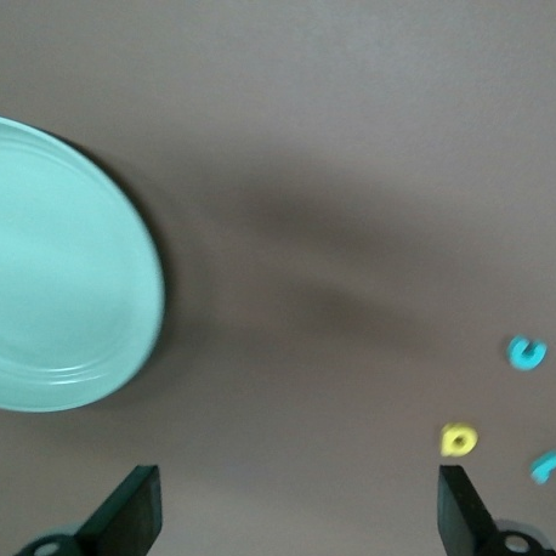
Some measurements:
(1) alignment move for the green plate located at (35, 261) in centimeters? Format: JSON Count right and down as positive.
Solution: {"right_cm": -18.9, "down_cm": -7.2}
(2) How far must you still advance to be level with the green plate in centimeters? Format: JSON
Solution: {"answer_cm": 15.9}
